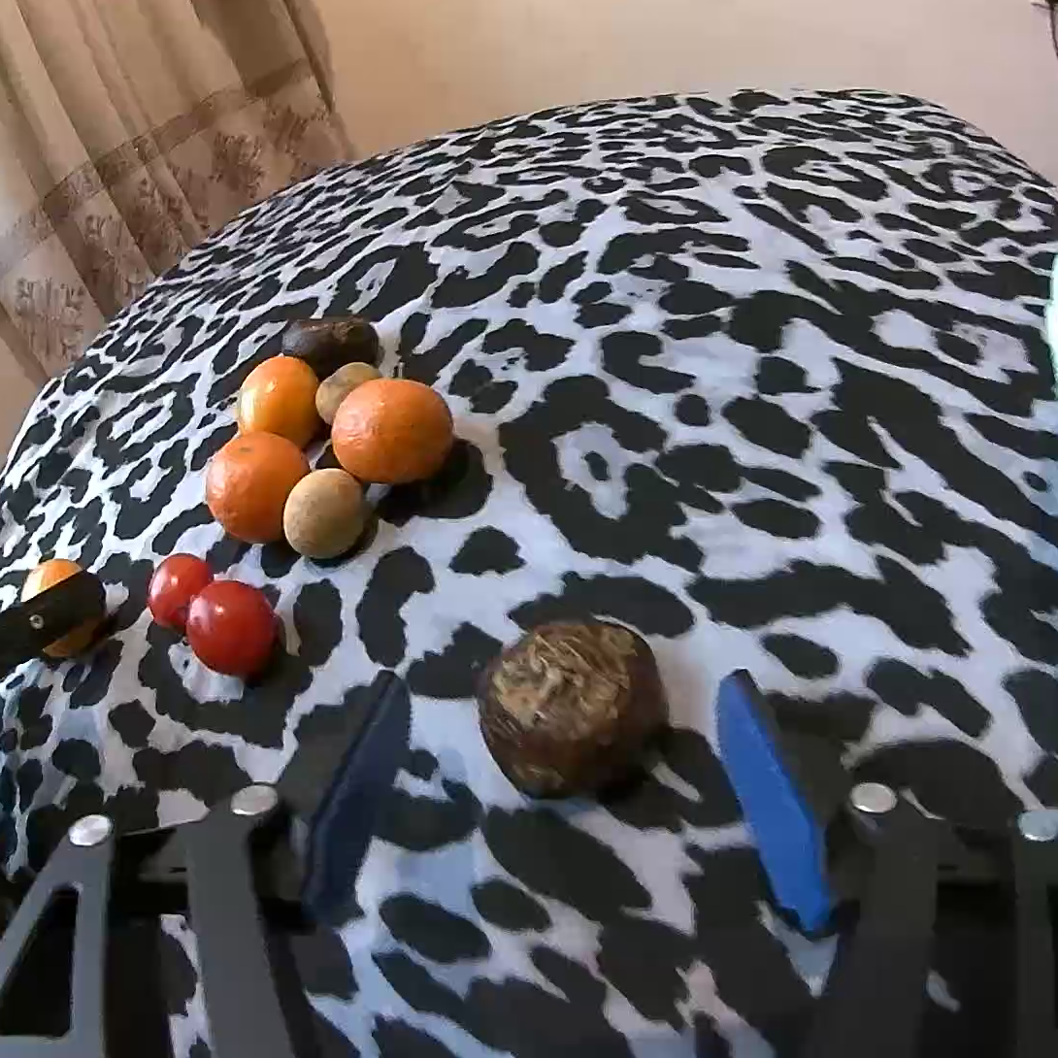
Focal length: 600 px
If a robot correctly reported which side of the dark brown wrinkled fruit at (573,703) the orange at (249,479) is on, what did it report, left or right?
left
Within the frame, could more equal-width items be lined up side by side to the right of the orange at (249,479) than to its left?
yes
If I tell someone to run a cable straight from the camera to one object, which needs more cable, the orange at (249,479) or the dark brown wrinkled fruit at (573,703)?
the orange
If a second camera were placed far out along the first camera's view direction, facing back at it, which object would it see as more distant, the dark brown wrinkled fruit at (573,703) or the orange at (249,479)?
the dark brown wrinkled fruit
